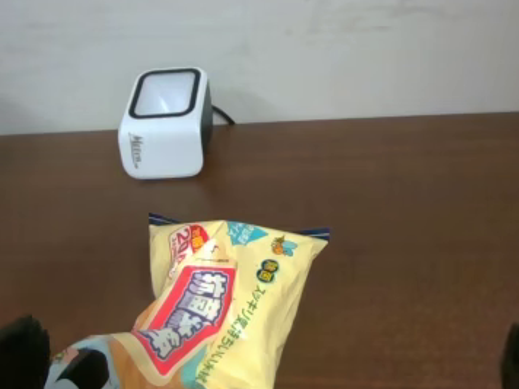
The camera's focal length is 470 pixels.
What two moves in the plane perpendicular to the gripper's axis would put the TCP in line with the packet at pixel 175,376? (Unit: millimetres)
left by 52 mm / down by 132 mm

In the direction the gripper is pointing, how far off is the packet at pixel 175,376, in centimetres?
11.0 cm

